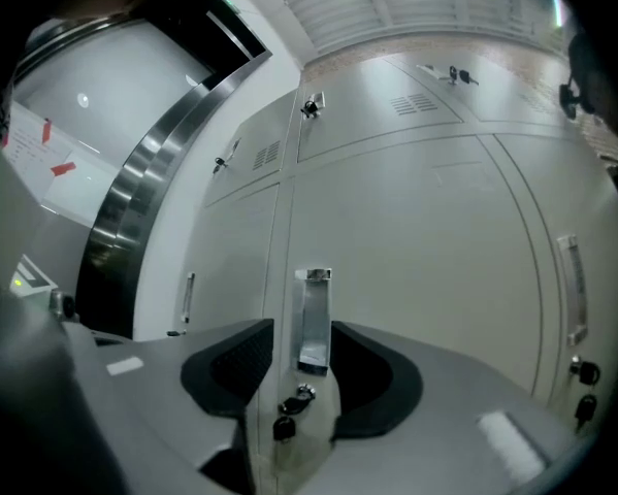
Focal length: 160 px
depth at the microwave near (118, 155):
Can't see any microwave.
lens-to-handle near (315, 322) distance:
147 millimetres.
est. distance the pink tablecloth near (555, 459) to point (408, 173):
Pink tablecloth not visible.
